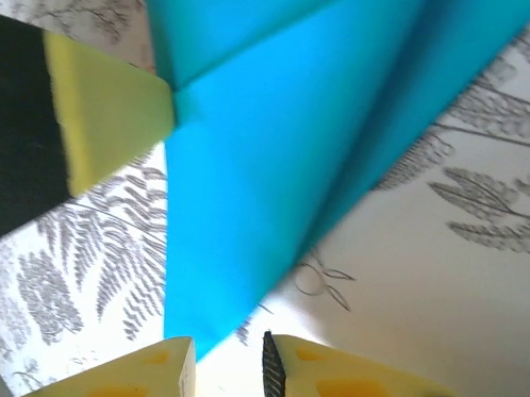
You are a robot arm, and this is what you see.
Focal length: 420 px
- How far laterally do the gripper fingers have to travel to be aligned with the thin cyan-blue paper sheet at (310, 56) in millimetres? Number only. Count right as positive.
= 17
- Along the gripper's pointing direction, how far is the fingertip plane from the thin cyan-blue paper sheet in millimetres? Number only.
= 22
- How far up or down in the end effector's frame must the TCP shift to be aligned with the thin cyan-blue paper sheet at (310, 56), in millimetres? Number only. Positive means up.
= 61
